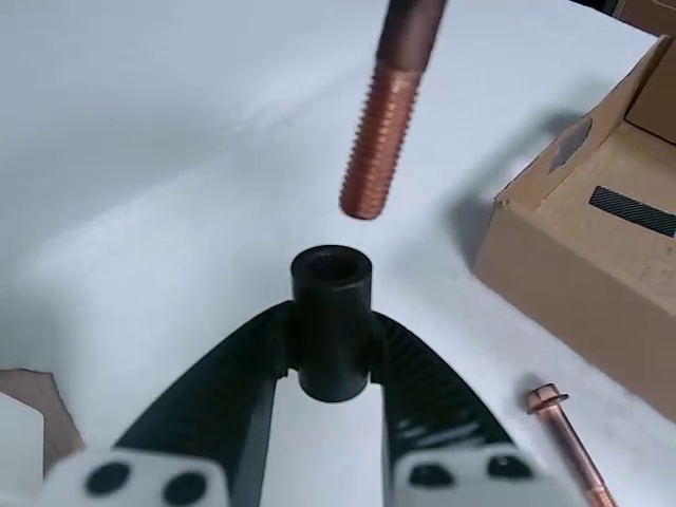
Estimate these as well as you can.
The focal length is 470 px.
How far is the surface at (635, 372) from me, looking through this camera, in centimeters?
23.3
Say how far the surface at (635, 372) is from the surface at (240, 112). Measure in centimeters.
30.1
Could you estimate how far the surface at (608, 125) is from the camera, in centimeters?
32.5
What is the depth value of the surface at (169, 193), in centimeters?
31.2
Can you estimate how far the surface at (76, 390) is from the surface at (51, 297), in centimeters?
6.1
Is the surface at (240, 112) out past 30 centimeters from the camera?
yep
